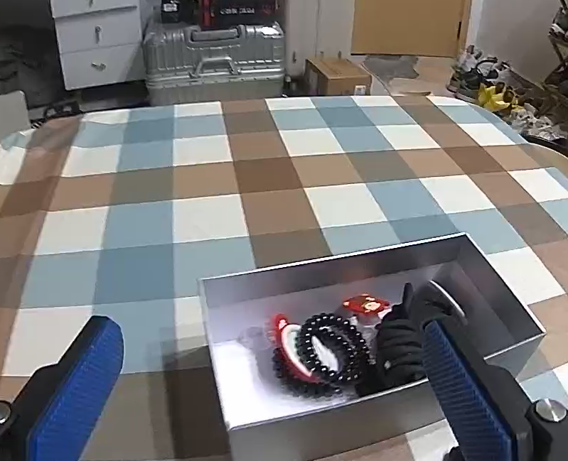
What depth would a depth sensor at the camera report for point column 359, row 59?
2.16 m

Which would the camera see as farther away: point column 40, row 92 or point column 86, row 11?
Point column 40, row 92

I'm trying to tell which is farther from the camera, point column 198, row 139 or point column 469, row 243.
Point column 198, row 139

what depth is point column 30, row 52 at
1.53 m

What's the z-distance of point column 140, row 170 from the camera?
0.45 m

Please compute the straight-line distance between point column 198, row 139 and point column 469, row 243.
0.34 m

